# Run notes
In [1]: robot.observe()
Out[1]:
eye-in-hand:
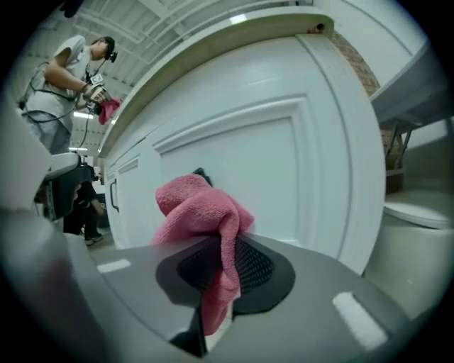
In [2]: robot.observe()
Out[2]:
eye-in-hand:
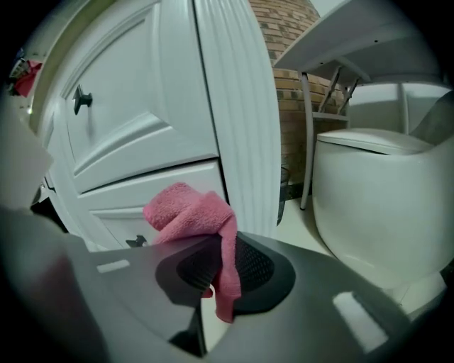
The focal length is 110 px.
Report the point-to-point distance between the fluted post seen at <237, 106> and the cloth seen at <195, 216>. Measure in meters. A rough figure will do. about 0.10 m
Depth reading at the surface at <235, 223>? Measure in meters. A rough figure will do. about 0.10 m
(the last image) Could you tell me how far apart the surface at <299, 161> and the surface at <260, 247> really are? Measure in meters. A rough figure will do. about 0.66 m
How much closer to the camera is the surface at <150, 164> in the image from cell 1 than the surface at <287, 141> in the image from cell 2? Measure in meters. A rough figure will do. 0.36 m
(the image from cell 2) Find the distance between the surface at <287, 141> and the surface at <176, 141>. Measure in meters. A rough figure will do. about 0.61 m
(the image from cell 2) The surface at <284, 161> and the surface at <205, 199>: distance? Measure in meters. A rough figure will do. about 0.60 m
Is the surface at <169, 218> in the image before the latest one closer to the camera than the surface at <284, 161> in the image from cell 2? yes
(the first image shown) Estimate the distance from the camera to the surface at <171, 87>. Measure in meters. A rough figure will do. about 0.15 m
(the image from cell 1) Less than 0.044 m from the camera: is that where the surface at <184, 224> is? no
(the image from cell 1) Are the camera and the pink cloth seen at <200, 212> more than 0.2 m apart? no
